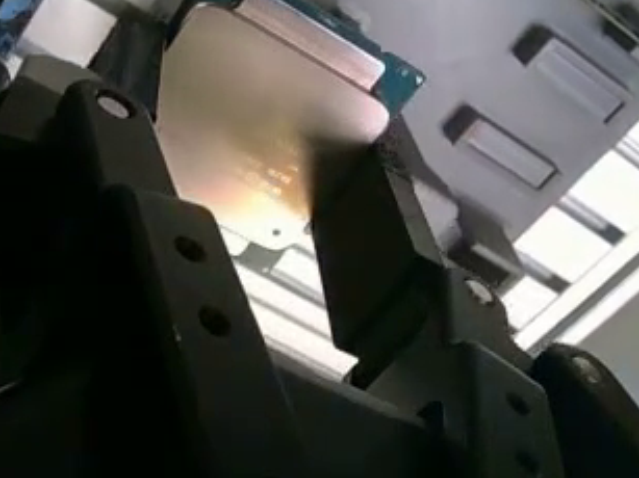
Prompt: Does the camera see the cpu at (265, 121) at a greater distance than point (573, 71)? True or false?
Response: false

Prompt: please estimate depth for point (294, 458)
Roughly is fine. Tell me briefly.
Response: From the viewpoint of this photo, point (294, 458) is 7 centimetres away.

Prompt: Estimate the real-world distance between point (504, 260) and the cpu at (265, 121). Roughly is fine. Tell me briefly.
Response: Point (504, 260) and the cpu at (265, 121) are 27 centimetres apart.

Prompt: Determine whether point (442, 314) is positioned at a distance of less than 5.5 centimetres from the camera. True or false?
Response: false

